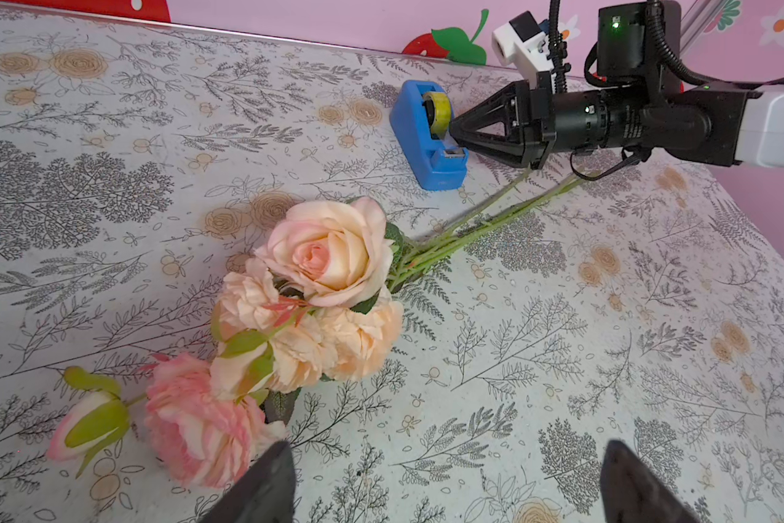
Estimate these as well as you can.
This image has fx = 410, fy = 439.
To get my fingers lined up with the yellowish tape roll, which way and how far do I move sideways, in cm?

Left by 1.8 centimeters

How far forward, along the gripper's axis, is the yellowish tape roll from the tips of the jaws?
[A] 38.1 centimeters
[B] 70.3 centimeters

A

